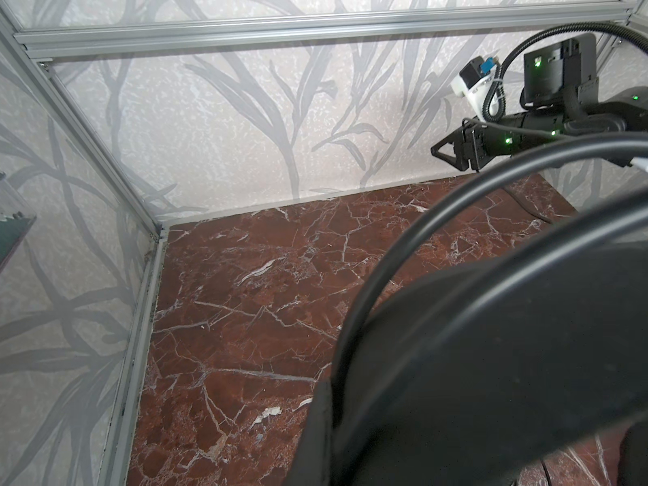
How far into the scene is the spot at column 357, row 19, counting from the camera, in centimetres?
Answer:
about 50.8 cm
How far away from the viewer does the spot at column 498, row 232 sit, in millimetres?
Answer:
about 690 mm
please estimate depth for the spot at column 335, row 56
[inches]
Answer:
about 22.4 in
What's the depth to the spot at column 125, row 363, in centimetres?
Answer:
about 58.8 cm
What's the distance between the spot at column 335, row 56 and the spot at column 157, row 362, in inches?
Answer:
about 26.4 in
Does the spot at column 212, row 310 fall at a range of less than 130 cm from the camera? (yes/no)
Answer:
yes
